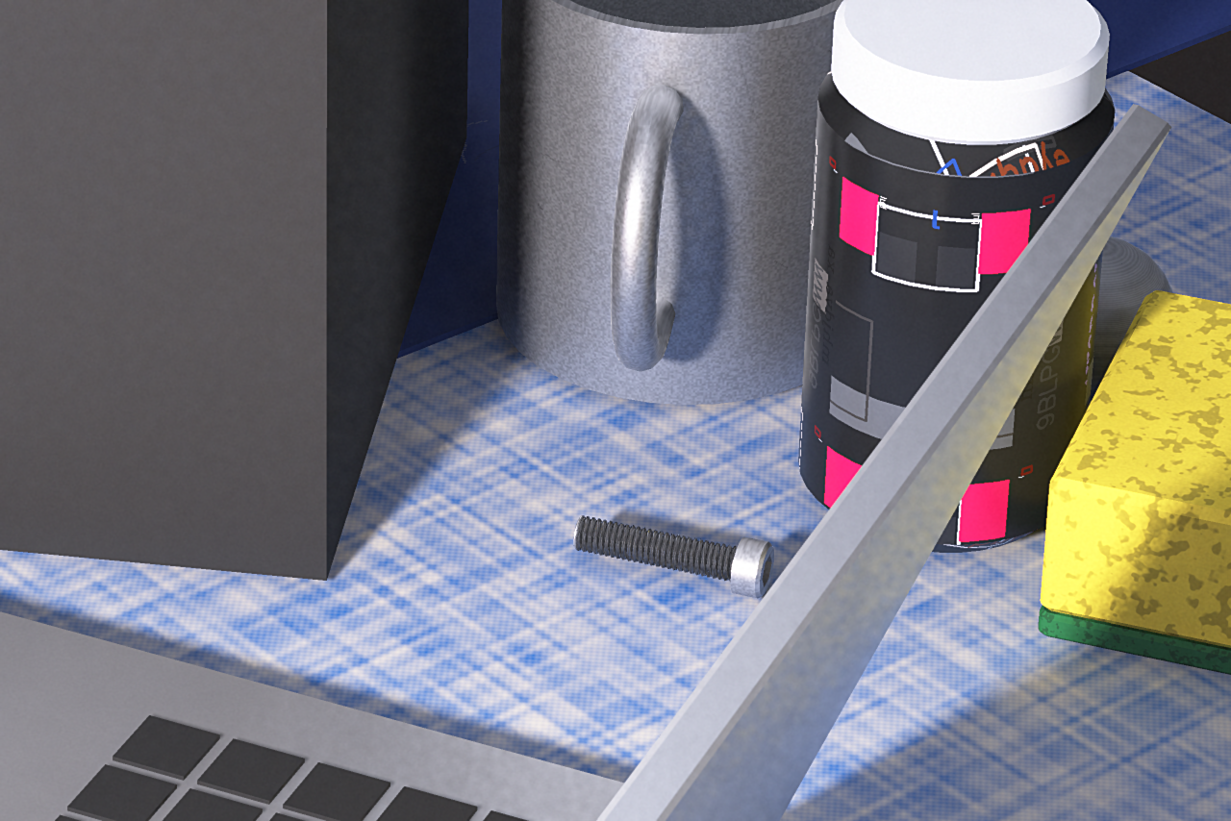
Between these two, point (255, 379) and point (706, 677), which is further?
point (255, 379)

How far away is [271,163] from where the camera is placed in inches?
43.76

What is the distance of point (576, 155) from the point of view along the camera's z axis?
47.42 inches

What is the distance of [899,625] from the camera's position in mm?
1158

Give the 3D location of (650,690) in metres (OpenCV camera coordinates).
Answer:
(0.007, 0.059, 1.135)

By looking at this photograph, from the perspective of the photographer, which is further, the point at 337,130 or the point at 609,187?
the point at 609,187

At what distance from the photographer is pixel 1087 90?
1.133 meters

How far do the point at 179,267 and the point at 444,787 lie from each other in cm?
12.7

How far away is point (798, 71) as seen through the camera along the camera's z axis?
1191mm

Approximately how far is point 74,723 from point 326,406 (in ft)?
0.299

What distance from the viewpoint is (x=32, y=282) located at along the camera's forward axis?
1134 millimetres

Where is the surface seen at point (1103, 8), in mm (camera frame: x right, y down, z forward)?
(126, -104, 1401)

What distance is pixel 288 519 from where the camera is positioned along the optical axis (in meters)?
1.157

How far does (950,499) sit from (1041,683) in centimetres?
16.0

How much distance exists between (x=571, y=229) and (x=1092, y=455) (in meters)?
0.140

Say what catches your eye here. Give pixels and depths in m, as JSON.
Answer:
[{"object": "bolt", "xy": [681, 553], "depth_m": 1.165}]

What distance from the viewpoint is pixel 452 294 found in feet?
4.159
